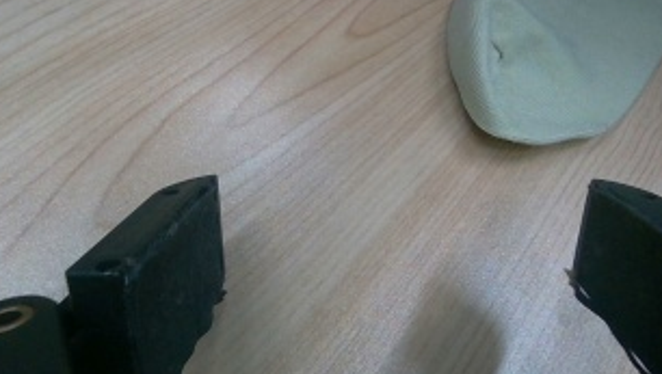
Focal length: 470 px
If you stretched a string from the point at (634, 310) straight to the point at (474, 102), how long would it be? 7.2 cm
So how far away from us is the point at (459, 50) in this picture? 14.3 cm
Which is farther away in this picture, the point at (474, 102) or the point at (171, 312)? the point at (474, 102)
